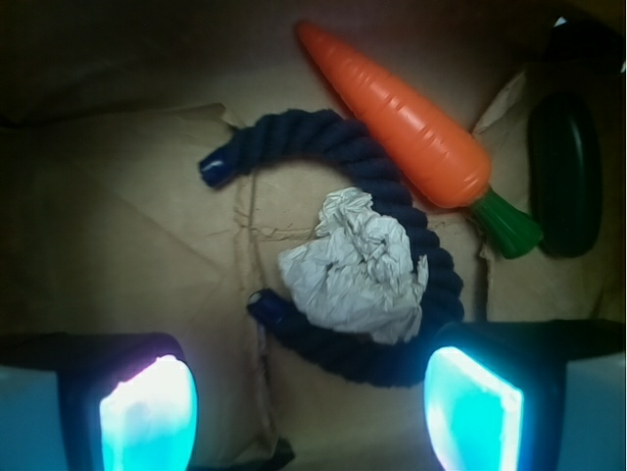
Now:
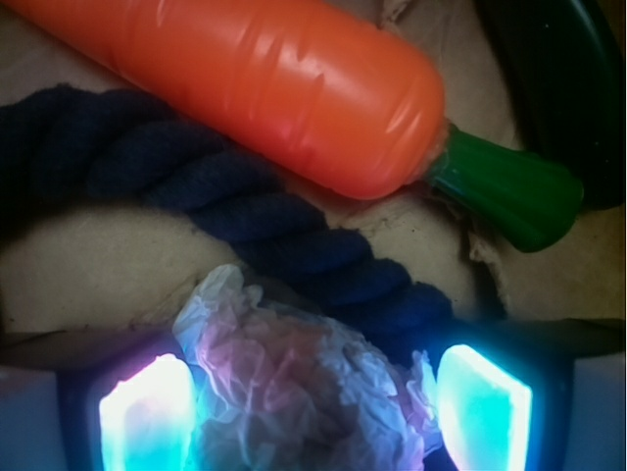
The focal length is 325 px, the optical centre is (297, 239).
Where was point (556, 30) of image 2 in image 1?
[561, 157]
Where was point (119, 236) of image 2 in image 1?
[320, 187]
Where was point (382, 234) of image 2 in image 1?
[440, 229]
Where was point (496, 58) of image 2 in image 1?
[528, 160]
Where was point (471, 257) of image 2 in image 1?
[480, 255]
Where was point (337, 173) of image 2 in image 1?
[435, 191]
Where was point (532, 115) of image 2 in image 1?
[536, 195]
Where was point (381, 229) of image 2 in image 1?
[440, 227]
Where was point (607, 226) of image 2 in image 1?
[565, 270]
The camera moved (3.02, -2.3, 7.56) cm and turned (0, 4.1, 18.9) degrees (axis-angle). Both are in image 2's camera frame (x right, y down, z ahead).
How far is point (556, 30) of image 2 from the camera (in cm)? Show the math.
In image 1: (561, 157)
Lens distortion: too large to triangulate
Depth ≈ 6.3 cm
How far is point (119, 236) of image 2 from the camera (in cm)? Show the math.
In image 1: (320, 187)
Lens distortion: small
Corrected for the turn = (320, 187) rotated by (0, -4.1, -18.9) degrees = (279, 186)
Disparity in x = 279 - 119 = 160 px
Pixels from centre = 279 - 297 = -18 px
Depth = (focal length · move right - pixels from centre · move ahead) / disparity = (325 · 3.02 - (-18) · 7.56) / 160 = (981.5 - (-136.08)) / 160 = 1117.58 / 160 = 7.0 cm
